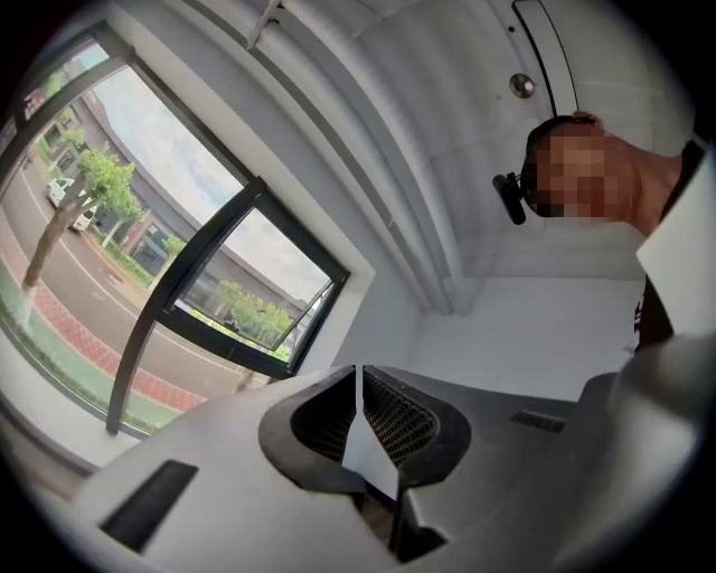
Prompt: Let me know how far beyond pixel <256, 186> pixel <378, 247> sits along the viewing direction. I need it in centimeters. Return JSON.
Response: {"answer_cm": 40.2}

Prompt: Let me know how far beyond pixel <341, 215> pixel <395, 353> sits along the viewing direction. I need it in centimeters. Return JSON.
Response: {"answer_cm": 50.4}

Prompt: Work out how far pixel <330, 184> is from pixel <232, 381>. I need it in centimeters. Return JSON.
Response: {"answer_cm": 132.1}

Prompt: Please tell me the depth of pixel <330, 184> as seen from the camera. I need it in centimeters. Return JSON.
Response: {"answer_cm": 86.1}

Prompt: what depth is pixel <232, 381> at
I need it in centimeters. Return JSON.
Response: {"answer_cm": 81.8}

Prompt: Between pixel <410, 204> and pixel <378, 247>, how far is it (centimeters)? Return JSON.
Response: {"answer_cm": 39.3}

